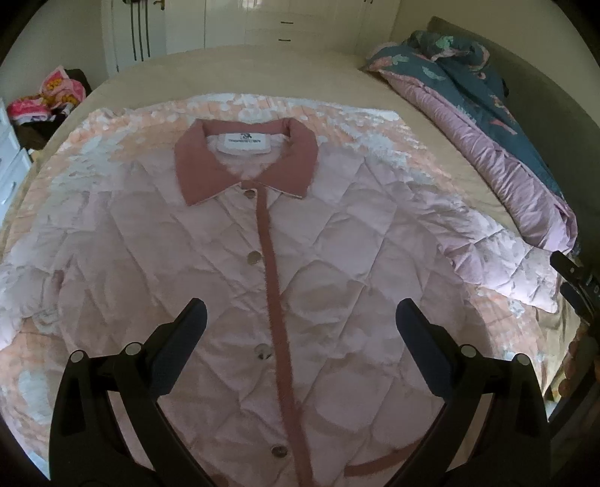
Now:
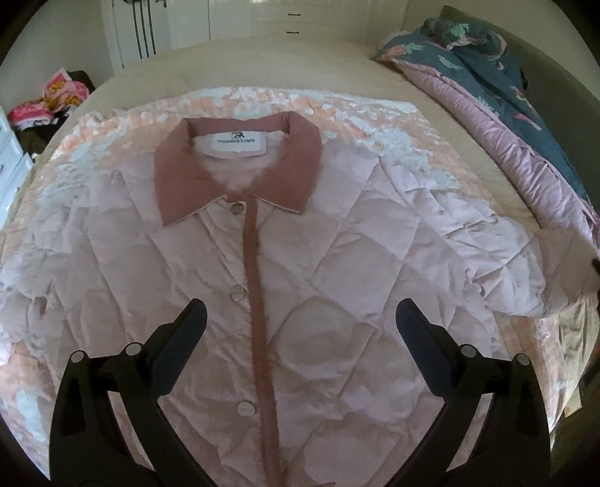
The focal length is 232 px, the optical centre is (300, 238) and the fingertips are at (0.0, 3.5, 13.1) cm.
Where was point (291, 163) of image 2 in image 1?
[293, 160]
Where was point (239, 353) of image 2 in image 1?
[257, 303]
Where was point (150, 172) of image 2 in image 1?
[170, 163]
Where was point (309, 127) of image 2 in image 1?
[307, 132]
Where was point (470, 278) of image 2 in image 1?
[442, 252]
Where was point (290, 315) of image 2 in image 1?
[298, 274]
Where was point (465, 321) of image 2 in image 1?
[438, 283]
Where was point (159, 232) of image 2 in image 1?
[183, 211]
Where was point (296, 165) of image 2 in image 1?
[297, 162]
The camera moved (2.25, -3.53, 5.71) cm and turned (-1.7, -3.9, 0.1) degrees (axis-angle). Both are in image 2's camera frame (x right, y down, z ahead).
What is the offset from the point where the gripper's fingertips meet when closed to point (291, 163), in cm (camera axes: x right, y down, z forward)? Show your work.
In image 1: (293, 160)
Lens distortion: small
Without the rotation = (293, 160) rotated by (1.7, 3.9, -0.1) degrees = (309, 152)
Shift in x = 309 - 291 = 18 px
Pixels from centre = 309 - 300 = 9 px
Depth = (focal length × move right - pixels from centre × move ahead) / shift = (232 × 2.25 - 9 × 5.71) / 18 = (522 - 51.39) / 18 = 470.61 / 18 = 26.1 cm
Right of the camera ≈ -1.0 cm
Down from the camera ≈ -8.8 cm
Offset = (right, down, depth) - fingertips = (-1.0, -8.8, 26.1) - (0.0, 3.5, 13.1) = (-1.0, -12.3, 13.0) cm
Between the fingers? no
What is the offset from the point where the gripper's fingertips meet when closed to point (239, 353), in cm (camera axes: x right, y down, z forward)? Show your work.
In image 1: (257, 303)
Lens distortion: too large to triangulate
Depth ≈ 16.8 cm
Right of the camera ≈ -4.9 cm
Down from the camera ≈ 9.4 cm
Offset = (right, down, depth) - fingertips = (-4.9, 9.4, 16.8) - (0.0, 3.5, 13.1) = (-4.9, 5.9, 3.7) cm
Between the fingers? no
